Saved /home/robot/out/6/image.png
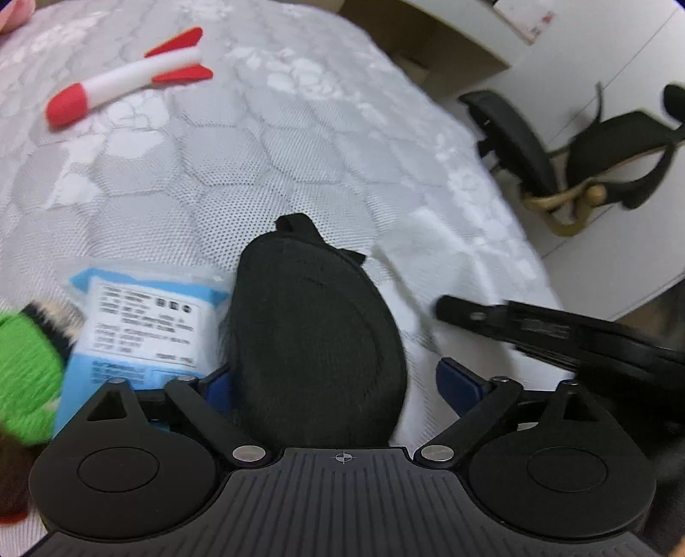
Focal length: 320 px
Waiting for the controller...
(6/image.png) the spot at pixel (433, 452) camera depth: 6.2 centimeters
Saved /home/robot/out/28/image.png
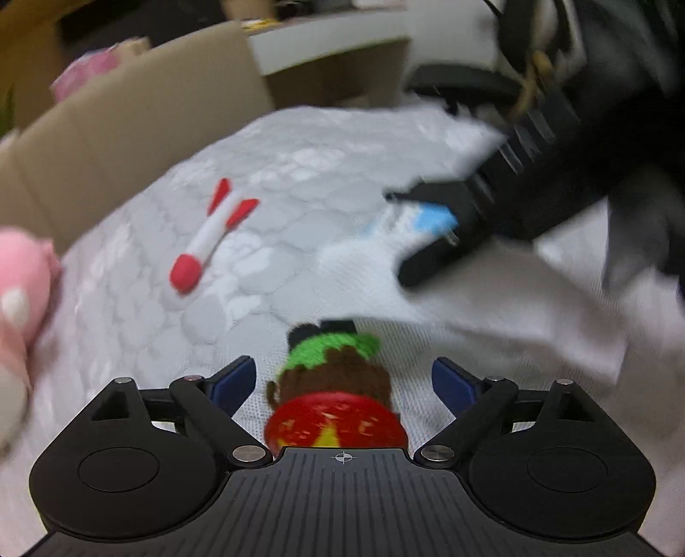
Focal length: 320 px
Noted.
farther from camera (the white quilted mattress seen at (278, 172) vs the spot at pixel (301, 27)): The spot at pixel (301, 27)
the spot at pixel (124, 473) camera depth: 4.5 centimeters
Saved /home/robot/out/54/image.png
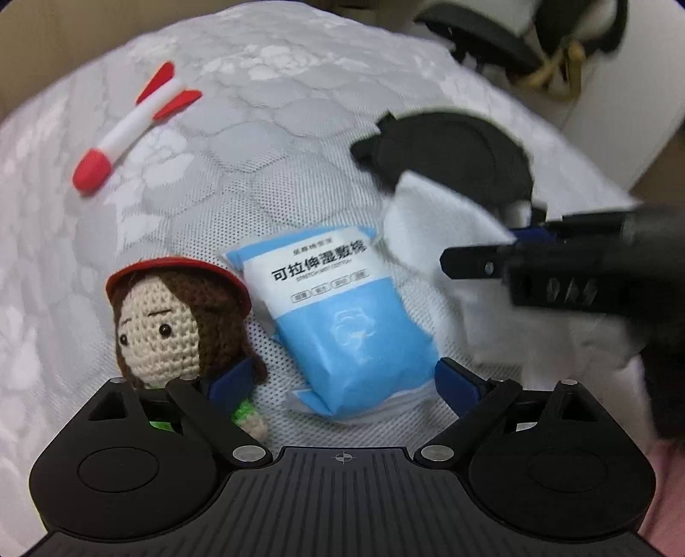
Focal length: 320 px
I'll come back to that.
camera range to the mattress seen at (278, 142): 23.8 centimeters
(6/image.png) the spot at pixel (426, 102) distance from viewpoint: 44.2 centimeters
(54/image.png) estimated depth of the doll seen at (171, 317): 11.3 centimeters
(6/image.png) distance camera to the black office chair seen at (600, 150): 69.2 centimeters
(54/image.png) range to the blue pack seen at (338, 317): 12.8 centimeters
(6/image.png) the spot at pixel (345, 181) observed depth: 26.0 centimeters
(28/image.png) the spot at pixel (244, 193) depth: 45.2 centimeters
